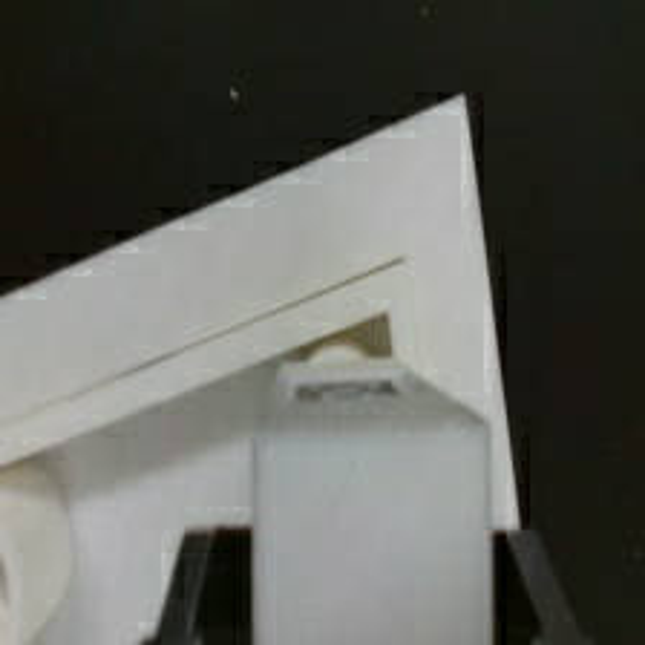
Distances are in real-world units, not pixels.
From the spot at pixel column 188, row 93 to the spot at pixel column 542, row 390 it is 0.129 meters.
Relative to the camera, the spot at pixel column 188, row 93 sits at a depth of 0.152 meters.
Between the spot at pixel column 162, row 439 and the spot at pixel column 246, row 441, the distance is 0.029 meters.
The estimated distance from the spot at pixel column 565, row 519 to the spot at pixel column 59, row 292 is 0.160 meters.
Judging by eye, the spot at pixel column 162, row 439 is 0.156 meters from the camera.
Of the spot at pixel column 59, row 292 and the spot at pixel column 246, row 441, the camera is farther from the spot at pixel column 246, row 441.
Judging by eye, the spot at pixel column 542, row 390 is 0.148 meters from the camera.
